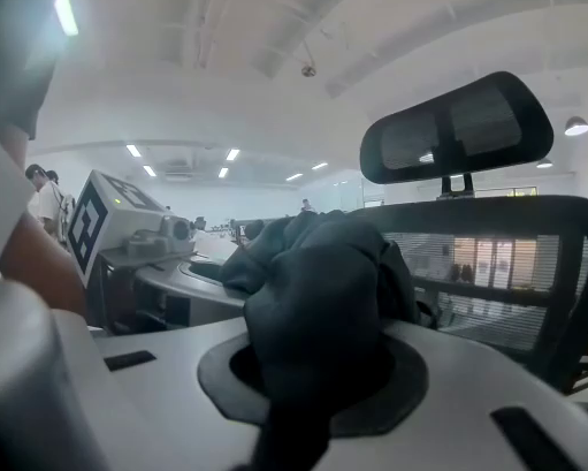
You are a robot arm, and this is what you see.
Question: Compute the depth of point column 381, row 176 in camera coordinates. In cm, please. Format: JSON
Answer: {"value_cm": 34.4}

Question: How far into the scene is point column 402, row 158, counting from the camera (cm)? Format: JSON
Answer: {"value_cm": 30.4}

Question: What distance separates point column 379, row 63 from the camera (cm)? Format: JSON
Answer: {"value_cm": 201.7}

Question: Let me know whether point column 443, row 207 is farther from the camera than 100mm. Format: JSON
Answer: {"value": true}

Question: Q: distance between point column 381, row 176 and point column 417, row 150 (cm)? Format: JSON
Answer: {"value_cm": 9.7}

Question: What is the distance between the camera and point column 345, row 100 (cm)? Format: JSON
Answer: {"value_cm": 320.1}

